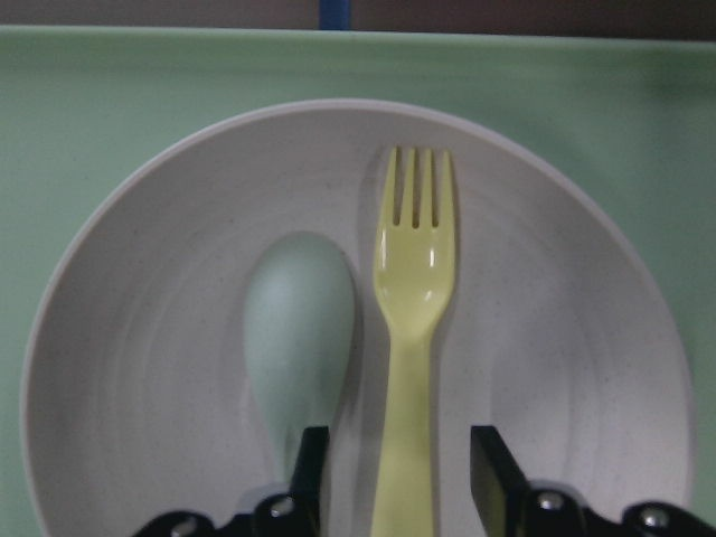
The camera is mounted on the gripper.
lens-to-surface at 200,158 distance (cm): 15.1
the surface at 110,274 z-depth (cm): 16.3
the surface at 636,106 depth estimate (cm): 16.5
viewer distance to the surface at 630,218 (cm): 16.8
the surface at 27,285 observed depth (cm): 18.7
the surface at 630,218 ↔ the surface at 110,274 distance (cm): 16.7
